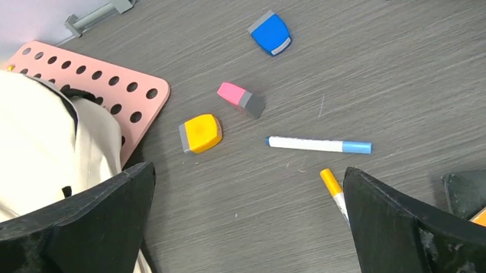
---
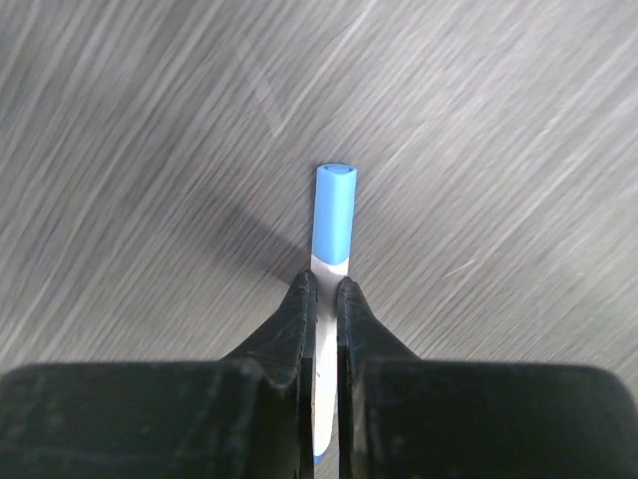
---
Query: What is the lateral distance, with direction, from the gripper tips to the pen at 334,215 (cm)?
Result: 0.2cm to the right.
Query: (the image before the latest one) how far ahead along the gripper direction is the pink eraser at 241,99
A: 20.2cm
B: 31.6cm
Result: A: 20.2cm
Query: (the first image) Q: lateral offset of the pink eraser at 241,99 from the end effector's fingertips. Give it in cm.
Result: 1.2cm to the left.
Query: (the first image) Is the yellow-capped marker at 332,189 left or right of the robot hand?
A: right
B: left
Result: A: right
